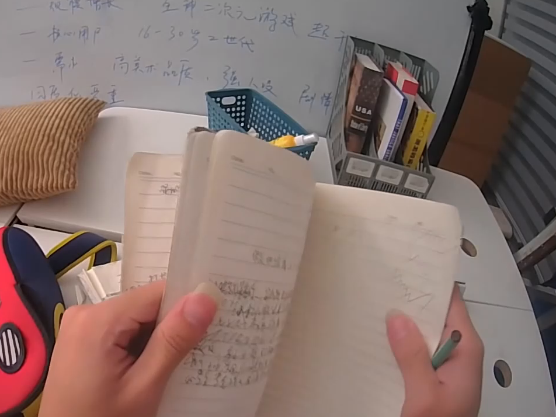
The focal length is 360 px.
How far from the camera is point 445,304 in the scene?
0.200m

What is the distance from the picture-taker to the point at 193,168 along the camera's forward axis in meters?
0.170

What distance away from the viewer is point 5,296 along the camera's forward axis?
1.083 feet

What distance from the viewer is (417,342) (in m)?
0.206

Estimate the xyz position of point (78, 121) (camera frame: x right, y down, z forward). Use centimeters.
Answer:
(-41.4, -20.0, 67.1)

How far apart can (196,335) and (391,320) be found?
0.132 meters

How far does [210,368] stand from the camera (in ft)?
0.592

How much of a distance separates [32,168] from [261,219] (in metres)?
0.550

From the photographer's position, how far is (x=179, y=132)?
0.983 m

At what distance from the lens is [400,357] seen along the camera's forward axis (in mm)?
206

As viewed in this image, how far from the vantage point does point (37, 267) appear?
0.405 m

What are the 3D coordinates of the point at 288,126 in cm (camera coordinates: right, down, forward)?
(3.0, -18.4, 80.5)

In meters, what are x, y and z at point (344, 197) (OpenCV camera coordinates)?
(0.049, -0.008, 0.256)

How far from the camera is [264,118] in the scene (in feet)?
2.779
